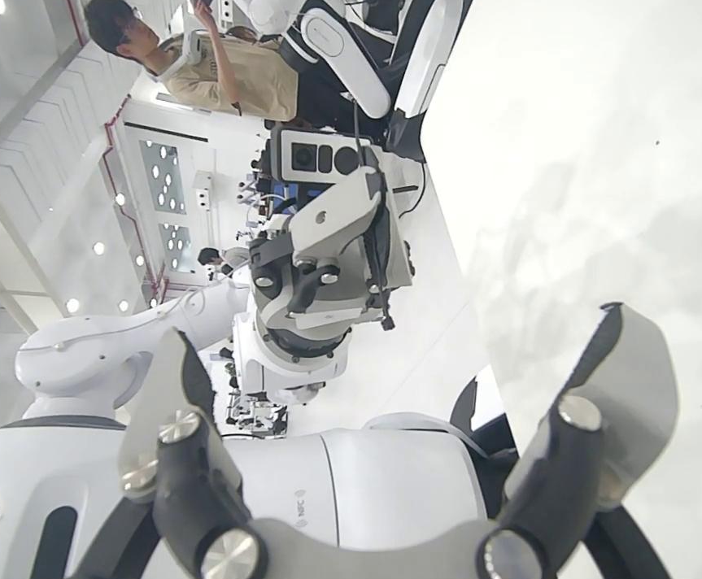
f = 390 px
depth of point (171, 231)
5620 mm
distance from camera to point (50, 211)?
4451 mm
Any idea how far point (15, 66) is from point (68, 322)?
5231 mm
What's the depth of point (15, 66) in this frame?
4169 mm
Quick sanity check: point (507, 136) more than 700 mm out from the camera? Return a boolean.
False
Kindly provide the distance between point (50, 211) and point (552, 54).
5450 mm
